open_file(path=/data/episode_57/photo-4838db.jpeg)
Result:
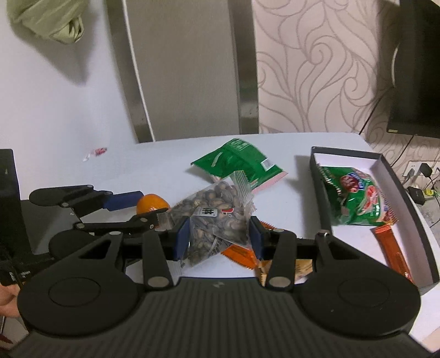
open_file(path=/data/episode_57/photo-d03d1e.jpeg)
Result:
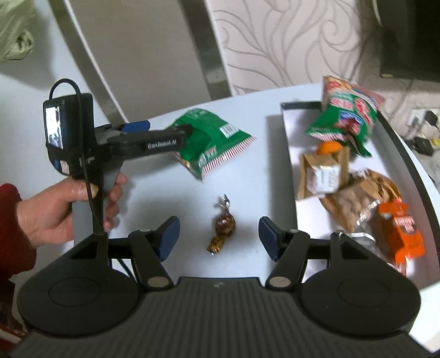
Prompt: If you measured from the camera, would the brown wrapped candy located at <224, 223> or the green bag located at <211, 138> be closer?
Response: The brown wrapped candy

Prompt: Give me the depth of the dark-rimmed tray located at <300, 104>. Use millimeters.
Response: ~304 mm

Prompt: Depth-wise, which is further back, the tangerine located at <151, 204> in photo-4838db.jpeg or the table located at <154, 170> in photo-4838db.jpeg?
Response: The table

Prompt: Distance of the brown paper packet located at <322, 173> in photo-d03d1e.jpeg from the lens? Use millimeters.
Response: ~200 mm

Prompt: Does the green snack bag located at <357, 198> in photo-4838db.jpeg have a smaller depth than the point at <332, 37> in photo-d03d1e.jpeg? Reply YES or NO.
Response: YES

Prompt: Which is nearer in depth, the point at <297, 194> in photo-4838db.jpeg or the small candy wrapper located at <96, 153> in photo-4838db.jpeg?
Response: The point at <297, 194> in photo-4838db.jpeg

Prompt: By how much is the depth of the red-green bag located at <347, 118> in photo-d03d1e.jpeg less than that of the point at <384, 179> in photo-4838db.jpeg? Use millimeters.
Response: 97 mm

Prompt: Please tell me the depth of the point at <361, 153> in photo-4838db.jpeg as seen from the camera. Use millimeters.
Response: ~351 mm

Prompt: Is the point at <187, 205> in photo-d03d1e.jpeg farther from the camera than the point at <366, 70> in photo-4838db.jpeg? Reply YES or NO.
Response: NO

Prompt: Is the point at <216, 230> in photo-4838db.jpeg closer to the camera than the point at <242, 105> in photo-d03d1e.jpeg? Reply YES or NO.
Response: YES

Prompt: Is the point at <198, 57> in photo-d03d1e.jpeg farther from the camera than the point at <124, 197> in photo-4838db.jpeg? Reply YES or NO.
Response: YES

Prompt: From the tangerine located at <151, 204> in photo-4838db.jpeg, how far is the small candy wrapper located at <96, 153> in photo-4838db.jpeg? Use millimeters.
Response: ~437 mm

